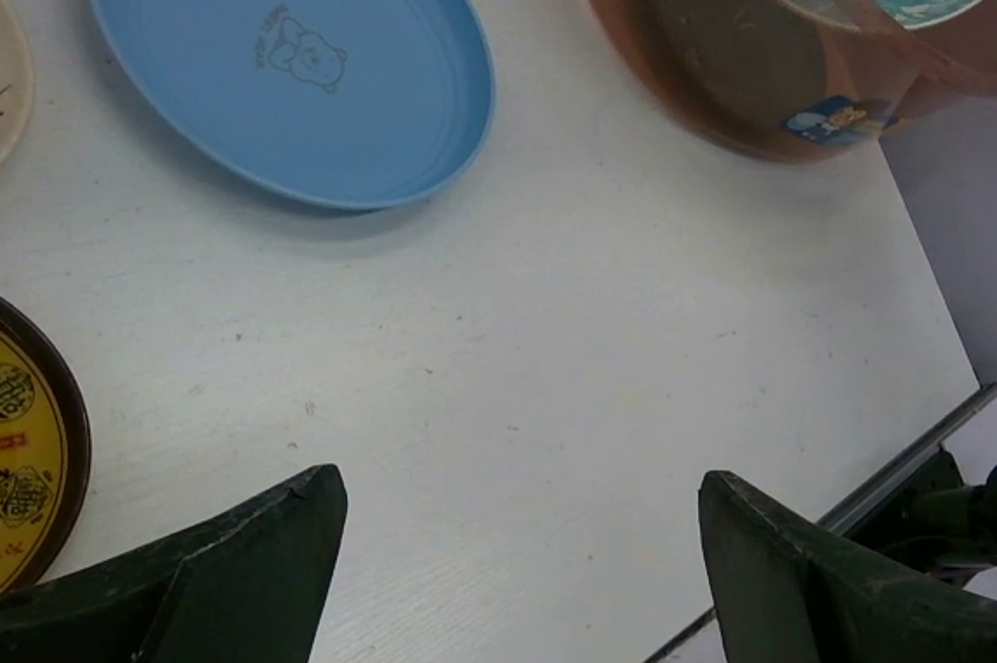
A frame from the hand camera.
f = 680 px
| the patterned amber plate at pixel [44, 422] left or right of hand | left |
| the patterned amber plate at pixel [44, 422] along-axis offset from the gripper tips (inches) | 3.0 |
